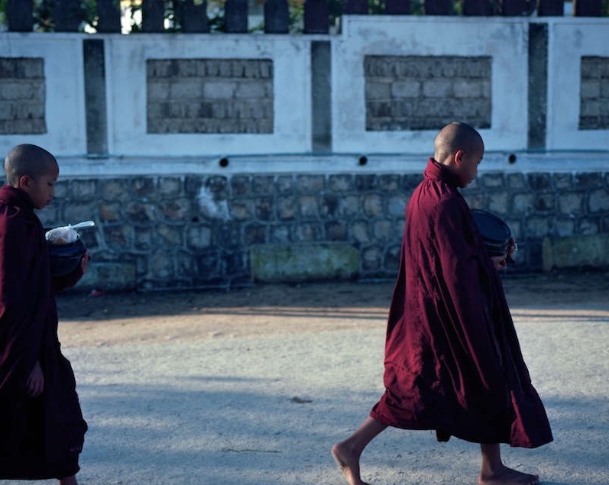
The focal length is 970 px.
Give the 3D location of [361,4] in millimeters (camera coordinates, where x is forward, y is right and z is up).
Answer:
(10710, 627, 2586)

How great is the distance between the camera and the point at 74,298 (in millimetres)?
9925

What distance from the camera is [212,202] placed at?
10.3m

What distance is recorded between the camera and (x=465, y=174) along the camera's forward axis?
416cm

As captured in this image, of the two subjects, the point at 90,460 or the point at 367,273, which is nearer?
the point at 90,460

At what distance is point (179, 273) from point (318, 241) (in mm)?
1534

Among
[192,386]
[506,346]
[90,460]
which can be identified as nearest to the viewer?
[506,346]

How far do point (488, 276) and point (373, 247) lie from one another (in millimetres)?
6660

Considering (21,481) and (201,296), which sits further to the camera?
(201,296)

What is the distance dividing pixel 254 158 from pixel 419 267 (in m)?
6.56

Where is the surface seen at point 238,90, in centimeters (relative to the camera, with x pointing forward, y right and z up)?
(1045, -70, 162)

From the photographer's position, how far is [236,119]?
10.5m

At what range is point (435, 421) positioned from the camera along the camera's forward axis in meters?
3.97

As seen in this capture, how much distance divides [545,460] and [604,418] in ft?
2.50

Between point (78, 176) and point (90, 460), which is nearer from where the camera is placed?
point (90, 460)

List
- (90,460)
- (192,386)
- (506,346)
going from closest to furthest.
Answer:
(506,346), (90,460), (192,386)

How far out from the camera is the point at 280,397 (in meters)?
5.81

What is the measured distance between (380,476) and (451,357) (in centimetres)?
81

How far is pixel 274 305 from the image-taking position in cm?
931

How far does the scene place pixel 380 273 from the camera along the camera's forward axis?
1075cm

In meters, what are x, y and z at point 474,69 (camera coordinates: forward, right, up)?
(10.87, 1.89, 1.92)

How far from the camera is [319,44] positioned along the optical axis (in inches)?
417

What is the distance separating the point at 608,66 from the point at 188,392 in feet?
23.7
